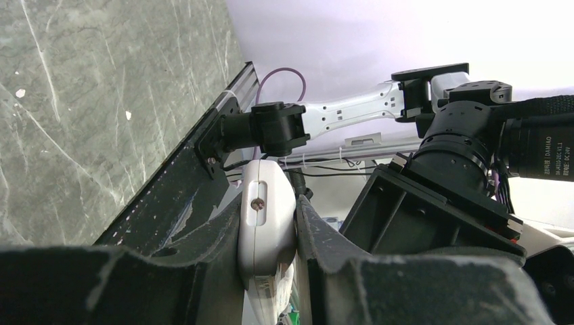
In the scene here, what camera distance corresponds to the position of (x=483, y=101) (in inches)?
10.68

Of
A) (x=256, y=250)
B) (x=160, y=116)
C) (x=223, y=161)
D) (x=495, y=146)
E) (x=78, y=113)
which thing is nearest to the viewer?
(x=256, y=250)

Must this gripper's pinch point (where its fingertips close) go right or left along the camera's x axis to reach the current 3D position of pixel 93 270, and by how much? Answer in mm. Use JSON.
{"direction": "left", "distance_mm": 16}

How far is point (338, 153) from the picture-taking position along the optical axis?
2.770 ft

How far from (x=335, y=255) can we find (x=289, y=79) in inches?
28.47

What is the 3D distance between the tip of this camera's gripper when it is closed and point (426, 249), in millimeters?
105

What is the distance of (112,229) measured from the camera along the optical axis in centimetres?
28.9

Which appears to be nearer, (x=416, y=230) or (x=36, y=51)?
(x=416, y=230)

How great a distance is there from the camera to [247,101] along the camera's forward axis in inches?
26.80

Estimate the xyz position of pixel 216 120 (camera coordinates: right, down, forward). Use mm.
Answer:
(-121, -76, 505)

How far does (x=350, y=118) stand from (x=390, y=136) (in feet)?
1.284

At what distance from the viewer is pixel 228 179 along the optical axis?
538 millimetres

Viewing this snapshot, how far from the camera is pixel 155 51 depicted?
38.2 cm

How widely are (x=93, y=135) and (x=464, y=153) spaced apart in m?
0.325

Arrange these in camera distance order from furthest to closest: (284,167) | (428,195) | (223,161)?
(284,167) → (223,161) → (428,195)

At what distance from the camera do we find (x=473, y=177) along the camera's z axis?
209 mm

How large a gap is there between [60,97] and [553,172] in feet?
1.300

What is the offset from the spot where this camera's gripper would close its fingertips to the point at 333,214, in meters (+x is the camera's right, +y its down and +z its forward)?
(0.196, 0.186, 1.030)

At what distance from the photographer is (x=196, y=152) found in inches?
17.50

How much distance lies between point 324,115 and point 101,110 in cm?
31.8

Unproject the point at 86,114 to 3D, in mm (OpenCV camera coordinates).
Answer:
(-190, -47, 275)

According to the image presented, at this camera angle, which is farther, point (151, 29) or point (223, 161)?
point (223, 161)

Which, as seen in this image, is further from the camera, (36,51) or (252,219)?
(36,51)

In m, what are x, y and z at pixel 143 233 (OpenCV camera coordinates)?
(-0.160, 0.077, 0.325)

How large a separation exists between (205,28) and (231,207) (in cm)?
50.2

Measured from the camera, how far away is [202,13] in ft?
1.716

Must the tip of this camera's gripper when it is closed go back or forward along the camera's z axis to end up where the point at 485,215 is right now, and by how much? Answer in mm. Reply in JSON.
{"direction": "forward", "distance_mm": 35}
